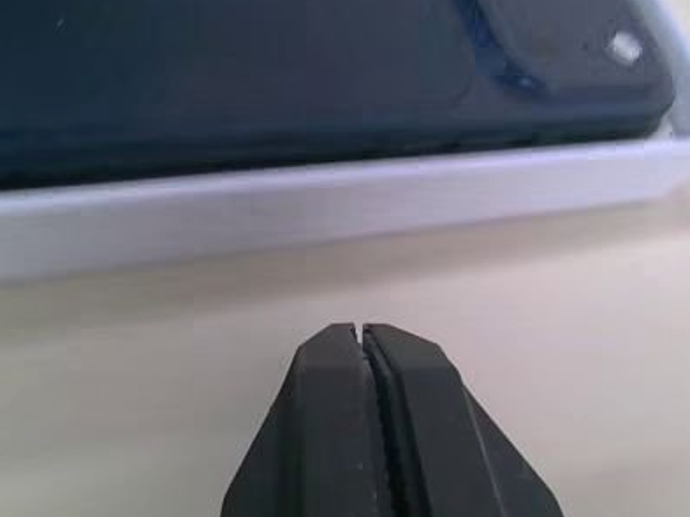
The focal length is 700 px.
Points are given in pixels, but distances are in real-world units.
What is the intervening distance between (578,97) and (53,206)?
0.308 ft

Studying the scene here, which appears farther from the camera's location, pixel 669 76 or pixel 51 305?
pixel 669 76

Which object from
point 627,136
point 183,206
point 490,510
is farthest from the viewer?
point 627,136

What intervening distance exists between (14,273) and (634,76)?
11.8cm

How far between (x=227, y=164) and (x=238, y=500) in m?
0.055

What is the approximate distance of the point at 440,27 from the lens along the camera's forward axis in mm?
126

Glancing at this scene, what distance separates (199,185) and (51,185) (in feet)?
0.067

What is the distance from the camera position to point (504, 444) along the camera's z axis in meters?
0.071

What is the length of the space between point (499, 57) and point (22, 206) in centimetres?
8.5

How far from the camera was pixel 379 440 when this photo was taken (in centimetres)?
7.0

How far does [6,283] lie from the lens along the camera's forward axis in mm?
101

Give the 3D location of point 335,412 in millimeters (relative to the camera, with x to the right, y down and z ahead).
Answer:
(-1, 16, 69)

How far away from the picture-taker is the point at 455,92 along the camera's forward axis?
4.73 inches

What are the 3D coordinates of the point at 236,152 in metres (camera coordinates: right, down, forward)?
(-0.016, -0.016, 0.102)

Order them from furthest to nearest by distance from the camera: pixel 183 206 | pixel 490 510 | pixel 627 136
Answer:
pixel 627 136 > pixel 183 206 > pixel 490 510

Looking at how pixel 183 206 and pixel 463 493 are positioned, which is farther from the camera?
pixel 183 206

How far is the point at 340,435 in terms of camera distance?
0.066m

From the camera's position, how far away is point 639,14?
15.2cm

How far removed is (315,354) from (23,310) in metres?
0.050

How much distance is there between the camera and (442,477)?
63 millimetres

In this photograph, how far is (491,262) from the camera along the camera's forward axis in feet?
0.446

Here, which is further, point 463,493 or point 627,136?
point 627,136

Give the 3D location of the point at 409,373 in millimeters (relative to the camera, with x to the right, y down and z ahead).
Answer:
(7, 12, 75)
